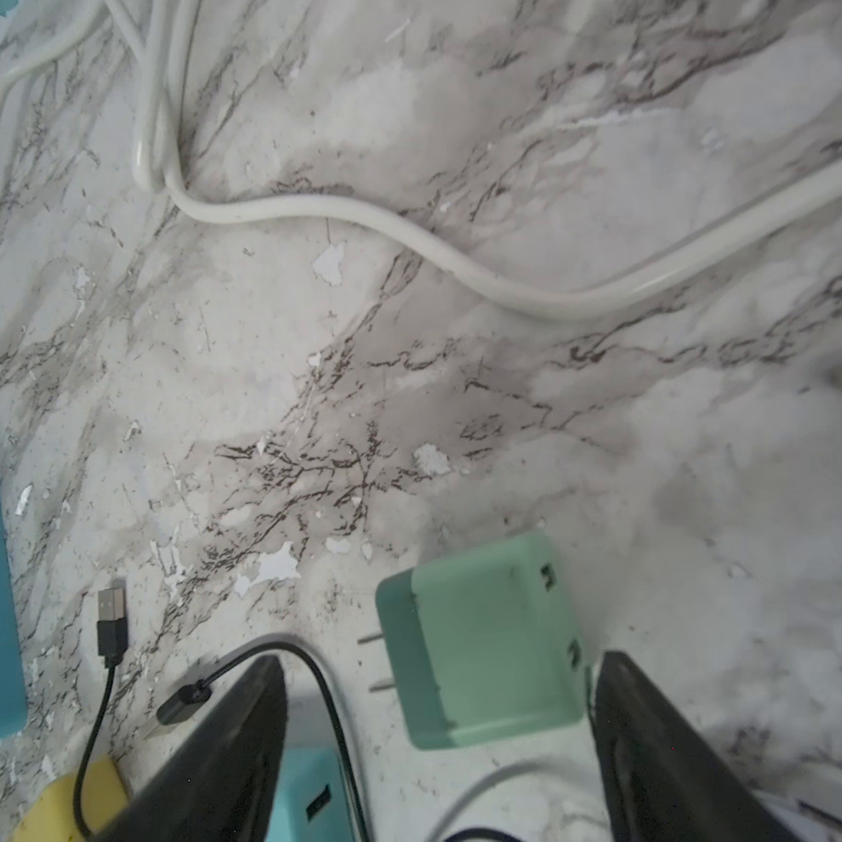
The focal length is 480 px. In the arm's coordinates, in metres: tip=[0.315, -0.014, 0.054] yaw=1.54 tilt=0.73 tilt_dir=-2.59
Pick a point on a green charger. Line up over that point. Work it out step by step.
Green charger: pixel (480, 640)
Going straight down, the gripper lands at: (461, 658)
Error right in the image ~ 0.005 m
Error up in the image ~ 0.004 m
Image right, in the arm's axes = (cos(yaw), sin(yaw)) = (cos(1.54), sin(1.54)) = (0.031, 1.000)
Image up, in the arm's axes = (-sin(yaw), cos(yaw)) = (-1.000, 0.031)
Move = error right * image right + error up * image up = 0.005 * (0.031, 1.000) + 0.004 * (-1.000, 0.031) = (-0.004, 0.005) m
Target = tip + move = (0.315, -0.014) + (-0.004, 0.005) = (0.311, -0.009) m
Length of the move = sqrt((-0.004)**2 + 0.005**2) = 0.006 m
Lined up before the move (within 0.02 m)? 0.006 < 0.02, so yes
